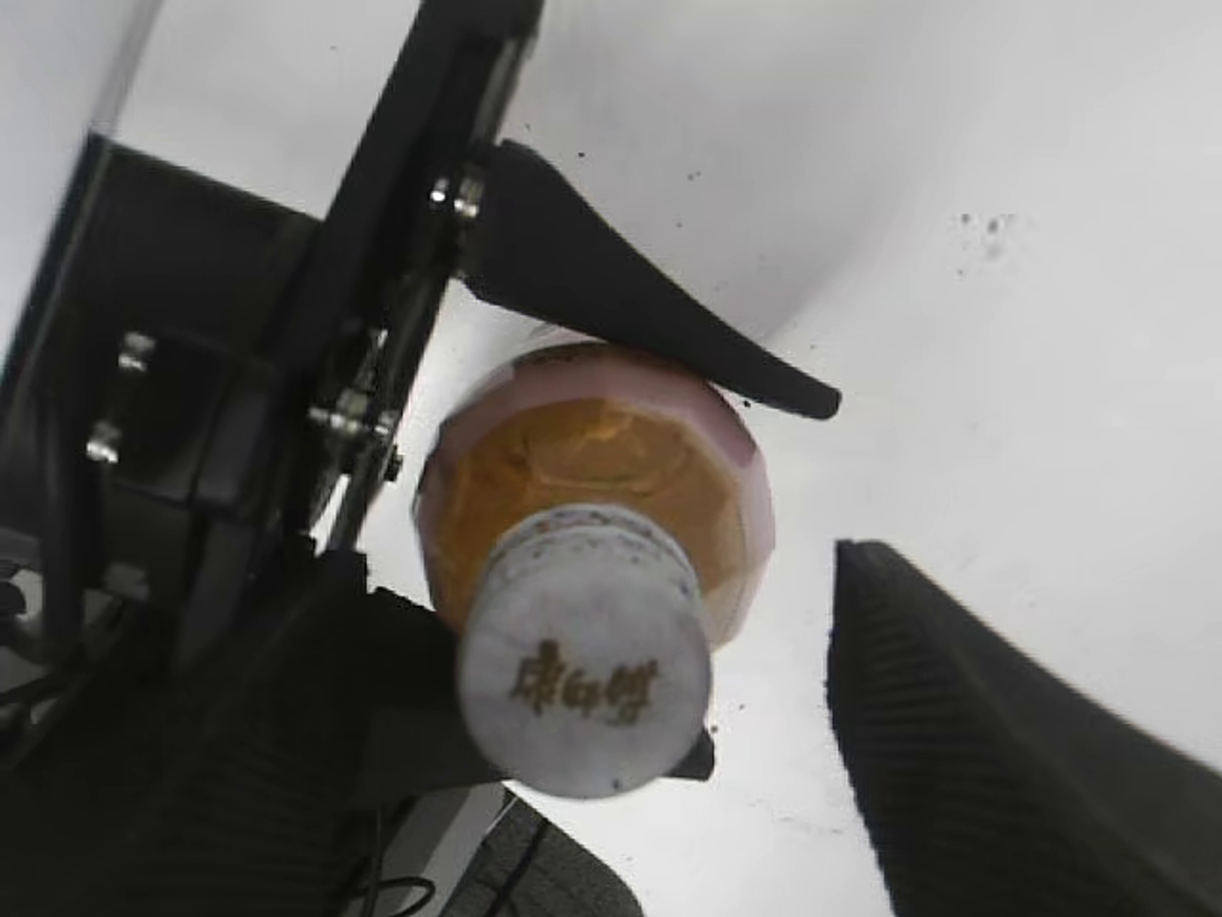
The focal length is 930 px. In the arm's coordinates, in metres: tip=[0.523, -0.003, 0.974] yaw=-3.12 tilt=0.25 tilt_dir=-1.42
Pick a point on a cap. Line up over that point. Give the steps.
Cap: at (583, 660)
Going straight down, the gripper lands at: (606, 619)
Gap right in the image ≈ -0.002 m
Gap up in the image ≈ 0.003 m
Image right, in the arm's axes = (cos(yaw), sin(yaw)) = (cos(-3.12), sin(-3.12)) = (-1.000, -0.022)
Image up, in the arm's axes = (-sin(yaw), cos(yaw)) = (0.022, -1.000)
Move = gap right · image right + gap up · image up = -0.002 · (-1.000, -0.022) + 0.003 · (0.022, -1.000) = (0.002, -0.003) m
Target = tip + move = (0.523, -0.003) + (0.002, -0.003) = (0.525, -0.006) m
Length of the move = √(0.002² + (-0.003)²) = 0.004 m
Lined up to begin with (within 0.02 m)? 0.004 < 0.02, so yes
